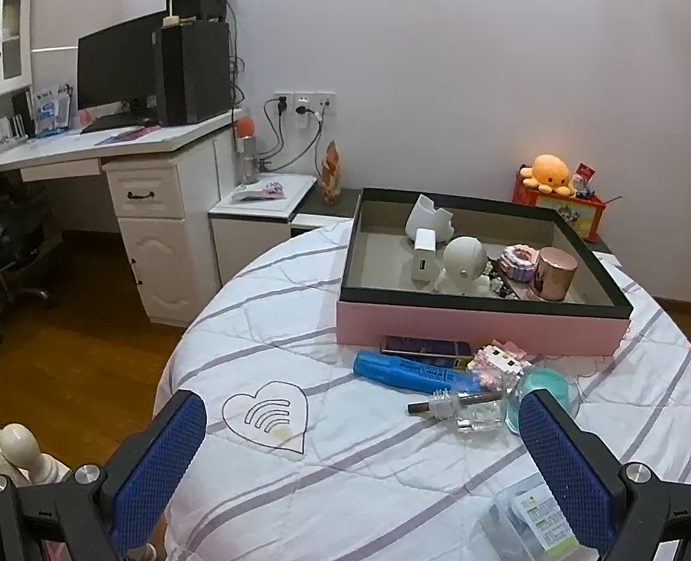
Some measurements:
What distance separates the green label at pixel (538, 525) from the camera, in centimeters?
15.9 centimeters
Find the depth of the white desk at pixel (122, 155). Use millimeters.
1019 millimeters
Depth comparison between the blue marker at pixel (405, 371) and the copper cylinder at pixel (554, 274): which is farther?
the copper cylinder
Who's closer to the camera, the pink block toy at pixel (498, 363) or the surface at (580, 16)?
the pink block toy at pixel (498, 363)
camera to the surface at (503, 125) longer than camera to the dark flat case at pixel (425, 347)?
yep
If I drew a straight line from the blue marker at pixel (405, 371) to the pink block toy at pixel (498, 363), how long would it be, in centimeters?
7.5 centimeters
